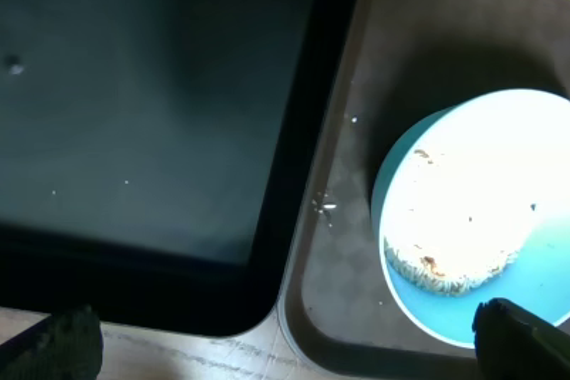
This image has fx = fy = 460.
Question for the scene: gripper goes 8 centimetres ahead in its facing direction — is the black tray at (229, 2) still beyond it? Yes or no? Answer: Yes
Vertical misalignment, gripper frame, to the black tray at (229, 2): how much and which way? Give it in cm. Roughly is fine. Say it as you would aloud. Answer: Up four centimetres
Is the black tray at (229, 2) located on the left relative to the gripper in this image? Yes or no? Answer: Yes
